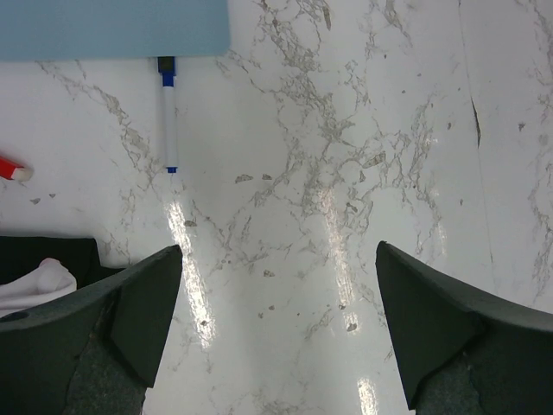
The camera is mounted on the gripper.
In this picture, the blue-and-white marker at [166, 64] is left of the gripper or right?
left

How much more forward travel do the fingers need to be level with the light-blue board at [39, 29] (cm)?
19.1 centimetres

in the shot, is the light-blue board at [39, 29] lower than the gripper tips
no

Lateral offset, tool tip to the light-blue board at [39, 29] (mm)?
185 millimetres to the left

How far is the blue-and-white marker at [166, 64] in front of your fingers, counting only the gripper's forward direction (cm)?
18.6 centimetres

